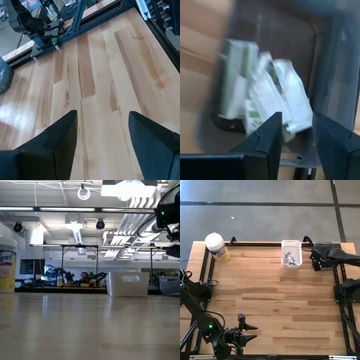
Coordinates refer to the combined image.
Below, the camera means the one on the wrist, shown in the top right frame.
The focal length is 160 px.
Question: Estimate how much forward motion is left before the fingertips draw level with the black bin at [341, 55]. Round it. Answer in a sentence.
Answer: To be level with the black bin at [341, 55], the gripper must still advance 13 centimeters.

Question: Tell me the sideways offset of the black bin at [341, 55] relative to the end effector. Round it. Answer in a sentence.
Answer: The lateral move that lines the hand up with the black bin at [341, 55] is 7 centimeters right.

